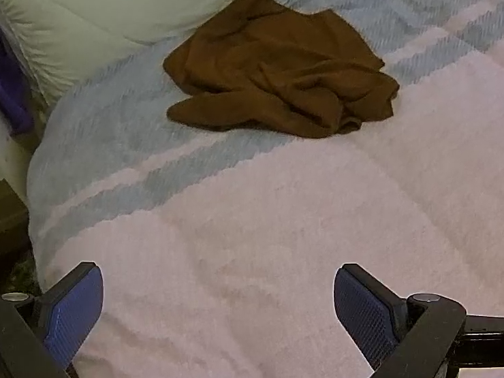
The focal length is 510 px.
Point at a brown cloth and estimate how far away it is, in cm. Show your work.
Position in the image: (259, 65)
Endpoints: (173, 51), (380, 68)
Span in pixels = √((380 - 173)² + (68 - 51)²) = 208 px
Physical span ≈ 36.9 cm
Distance from the camera = focal length × physical span / span in pixels = 510 × 36.9 / 208 = 90.5 cm
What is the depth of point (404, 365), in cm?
6.8
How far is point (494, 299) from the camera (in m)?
0.519
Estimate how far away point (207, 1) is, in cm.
99.0
